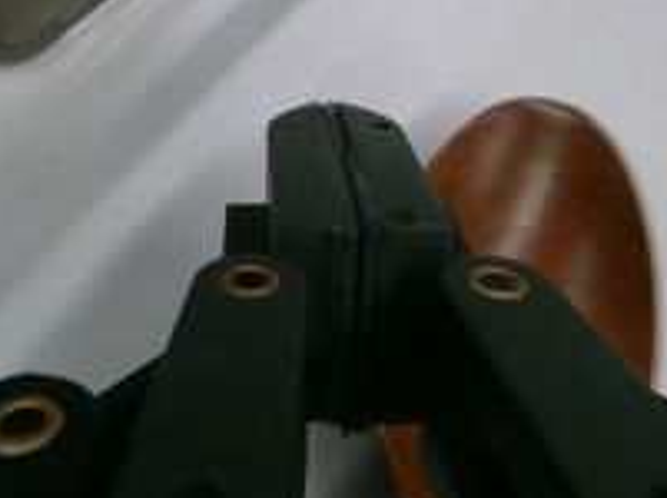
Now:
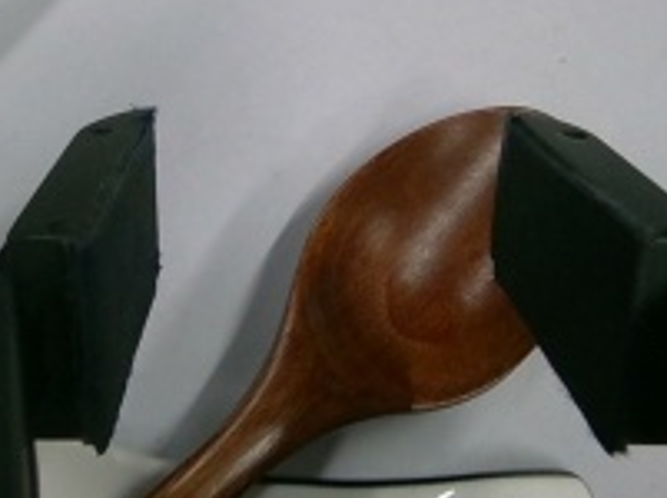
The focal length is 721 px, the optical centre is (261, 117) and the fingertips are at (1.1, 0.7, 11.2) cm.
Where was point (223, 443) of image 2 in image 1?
out of view
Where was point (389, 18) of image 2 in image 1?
[586, 112]
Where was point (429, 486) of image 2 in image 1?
out of view
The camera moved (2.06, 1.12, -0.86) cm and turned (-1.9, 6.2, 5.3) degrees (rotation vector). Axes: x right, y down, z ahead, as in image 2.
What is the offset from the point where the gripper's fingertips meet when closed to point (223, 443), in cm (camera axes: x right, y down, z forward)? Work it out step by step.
Match in image 1: out of view, so can't triangulate
Depth by eye ≈ 9.3 cm
Right of the camera = (x − centre x) × depth ÷ focal length = (223 − 261) × 9.3 ÷ 721 = -0.5 cm
Down from the camera = (y − centre y) × depth ÷ focal length = (443 − 117) × 9.3 ÷ 721 = 4.2 cm
From the fingertips = (right, down, depth) − fingertips = (-0.5, 4.2, 9.3) − (1.1, 0.7, 11.2) = (-1.6, 3.5, -1.9) cm
Would closing now pinch that exact spot? no
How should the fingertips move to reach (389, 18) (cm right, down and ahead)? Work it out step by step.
Match in image 1: (586, 112)
Lens distortion: small
Without the rotation = (586, 112) rotated by (1.9, -6.2, -5.3) degrees = (494, 63)
Disparity in x = 494 − 389 = 105 px
Pixels from centre = 494 − 261 = 233 px
Depth = (focal length × move right − pixels from centre × move ahead) ÷ disparity = (721 × 2.06 − 233 × (-0.86)) ÷ 105 = (1485.26 − (-200.38)) ÷ 105 = 1685.64 ÷ 105 = 16.1 cm
Right of the camera = (x − centre x) × depth ÷ focal length = (389 − 261) × 16.1 ÷ 721 = 2.9 cm
Down from the camera = (y − centre y) × depth ÷ focal length = (18 − 117) × 16.1 ÷ 721 = -2.2 cm
From the fingertips = (right, down, depth) − fingertips = (2.9, -2.2, 16.1) − (1.1, 0.7, 11.2) = (1.8, -2.9, 4.9) cm
Would closing now pinch that exact spot? no
